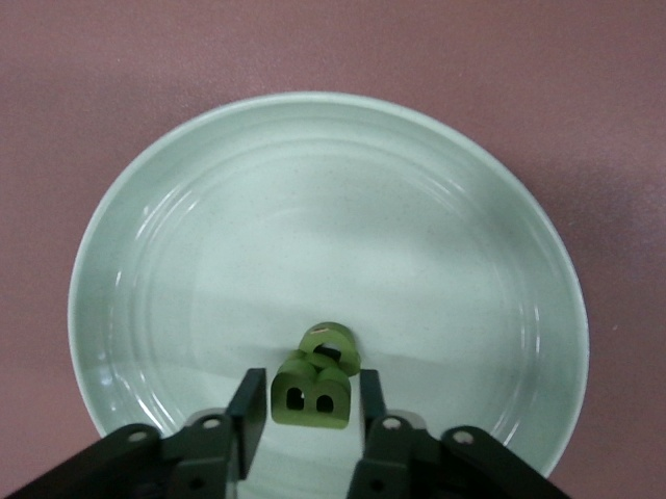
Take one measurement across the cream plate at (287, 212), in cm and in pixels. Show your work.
Real size ≈ 18.2 cm
Edge pixels: (79, 251), (580, 296)
Size in the image = √((580 − 79)² + (296 − 251)²) = 503 px
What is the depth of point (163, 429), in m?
0.19
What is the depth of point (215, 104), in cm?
16.2
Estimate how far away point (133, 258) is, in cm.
16.7
